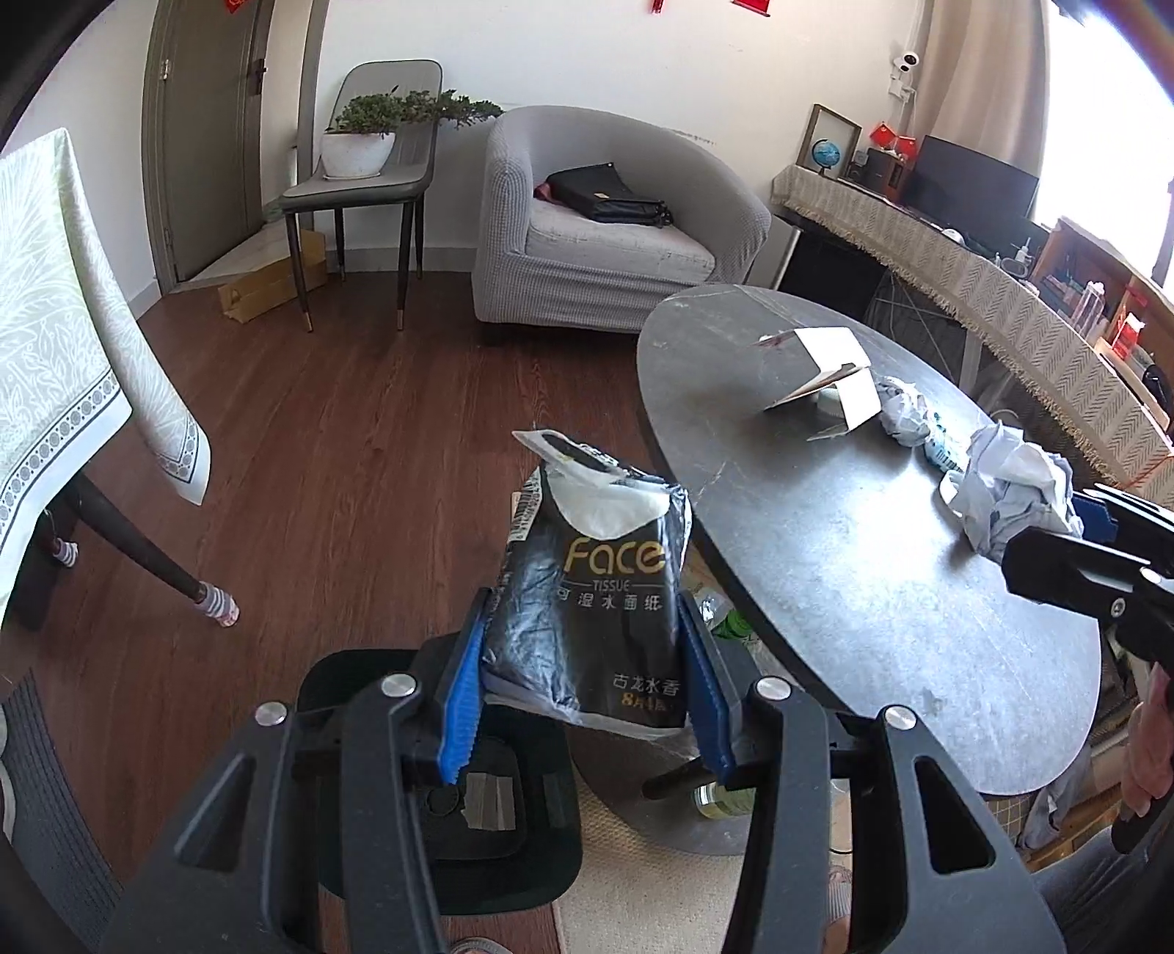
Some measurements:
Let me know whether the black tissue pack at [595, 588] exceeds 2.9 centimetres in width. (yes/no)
yes
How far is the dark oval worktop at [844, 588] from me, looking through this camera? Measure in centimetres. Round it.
16 centimetres
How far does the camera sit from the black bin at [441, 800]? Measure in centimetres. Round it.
45 centimetres
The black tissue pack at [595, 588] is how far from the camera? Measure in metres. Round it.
0.11 metres
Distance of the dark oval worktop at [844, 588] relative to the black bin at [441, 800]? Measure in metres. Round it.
0.54 metres
